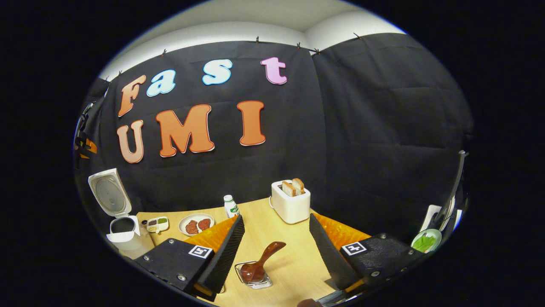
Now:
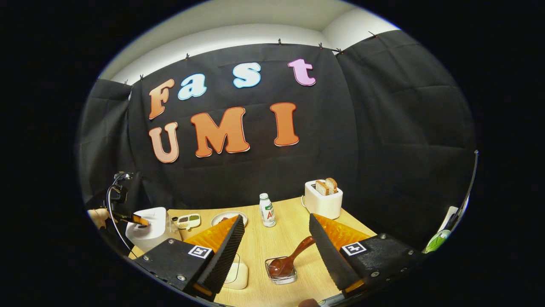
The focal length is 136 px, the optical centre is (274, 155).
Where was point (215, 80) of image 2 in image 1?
[185, 77]
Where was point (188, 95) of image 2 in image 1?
[156, 92]
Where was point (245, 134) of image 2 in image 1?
[210, 132]
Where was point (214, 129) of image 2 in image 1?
[178, 128]
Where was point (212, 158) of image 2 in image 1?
[177, 158]
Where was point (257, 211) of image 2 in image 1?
[223, 213]
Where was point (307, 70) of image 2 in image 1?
[280, 68]
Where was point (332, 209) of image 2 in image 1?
[300, 210]
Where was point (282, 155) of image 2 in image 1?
[247, 155]
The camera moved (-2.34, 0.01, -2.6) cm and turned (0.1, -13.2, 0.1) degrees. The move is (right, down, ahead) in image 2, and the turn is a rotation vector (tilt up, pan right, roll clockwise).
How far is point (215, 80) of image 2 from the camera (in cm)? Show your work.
Match in image 1: (185, 77)
Lens distortion: too large to triangulate
Depth ~ 71.9 cm
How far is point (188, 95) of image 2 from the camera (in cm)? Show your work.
Match in image 1: (156, 92)
Lens distortion: too large to triangulate
Depth ~ 70.9 cm
